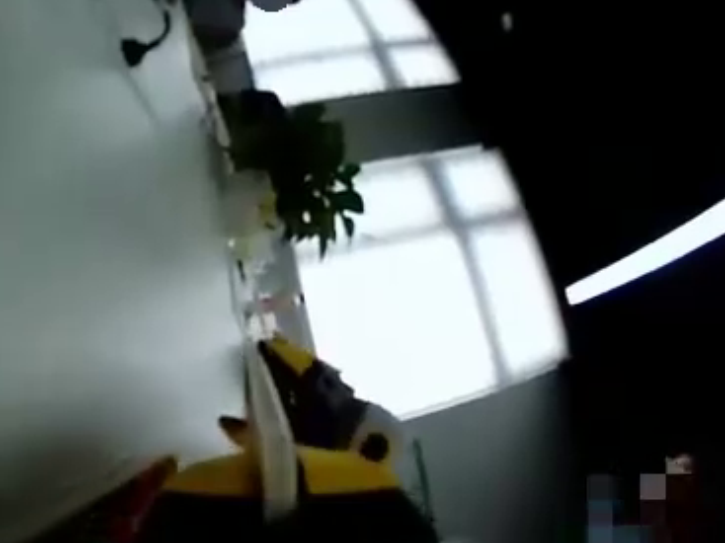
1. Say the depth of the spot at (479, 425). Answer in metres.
I'd say 2.487m.
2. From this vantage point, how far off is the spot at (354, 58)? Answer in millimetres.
3198mm from the camera.
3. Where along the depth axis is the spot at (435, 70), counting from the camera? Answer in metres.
Around 3.251m.
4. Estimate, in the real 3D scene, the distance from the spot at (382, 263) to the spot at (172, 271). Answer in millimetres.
About 2322mm.
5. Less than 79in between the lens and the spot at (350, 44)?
no
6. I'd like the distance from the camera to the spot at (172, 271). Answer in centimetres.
Looks like 41.6cm.
